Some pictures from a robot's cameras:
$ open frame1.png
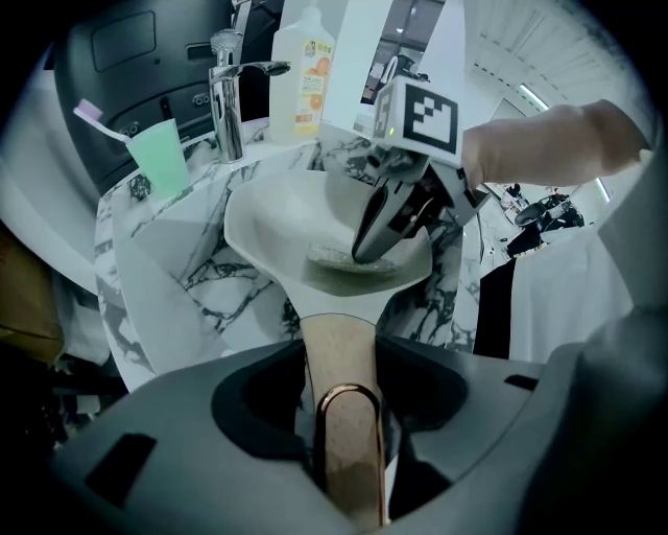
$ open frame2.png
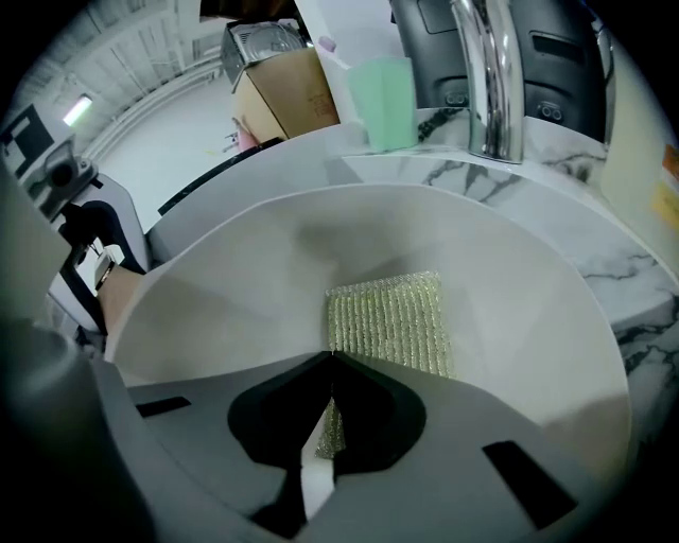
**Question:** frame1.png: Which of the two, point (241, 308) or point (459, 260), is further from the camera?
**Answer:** It would be point (241, 308).

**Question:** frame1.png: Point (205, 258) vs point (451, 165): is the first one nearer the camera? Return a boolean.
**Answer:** false

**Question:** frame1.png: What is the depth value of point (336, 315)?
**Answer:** That's 4.2 inches.

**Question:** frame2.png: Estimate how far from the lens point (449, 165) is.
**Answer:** It's 3.7 inches away.

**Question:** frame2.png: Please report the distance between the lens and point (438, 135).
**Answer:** Point (438, 135) sits about 5.2 inches away.

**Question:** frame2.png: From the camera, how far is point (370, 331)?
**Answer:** 4.8 inches.

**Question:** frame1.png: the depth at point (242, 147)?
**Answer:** That's 8.4 inches.

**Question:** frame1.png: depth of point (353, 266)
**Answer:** It's about 7.8 inches away.

